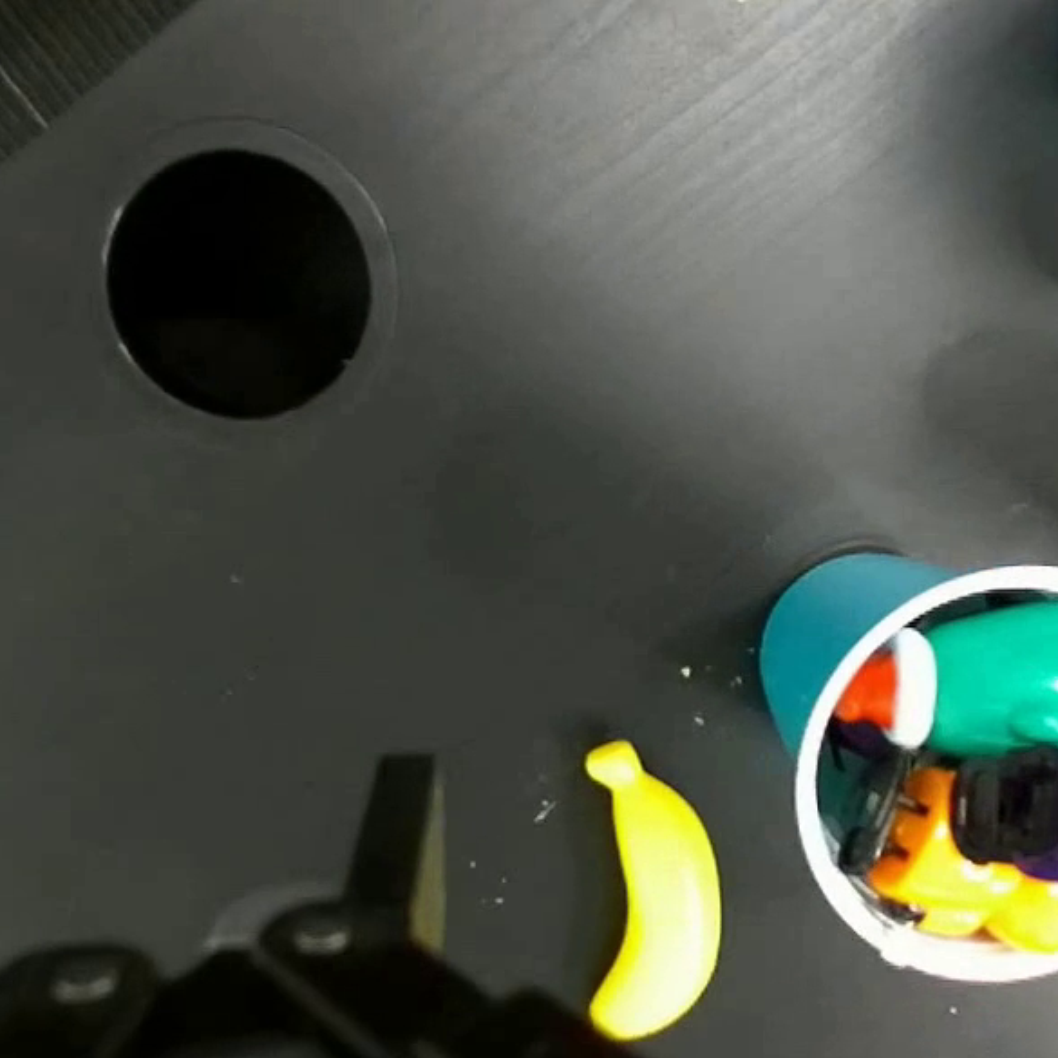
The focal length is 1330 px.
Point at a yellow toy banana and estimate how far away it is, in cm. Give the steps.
Position in the image: (666, 961)
Edges: (652, 776), (656, 1031)
Size in the image = sqrt((656 - 652)^2 + (1031 - 776)^2) = 255 px
Physical size ≈ 8.4 cm
Depth = focal length * physical size / size in the image = 1330 * 8.4 / 255 = 43.8 cm
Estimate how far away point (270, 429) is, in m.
0.384
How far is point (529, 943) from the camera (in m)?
0.435
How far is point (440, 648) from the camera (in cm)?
40.5
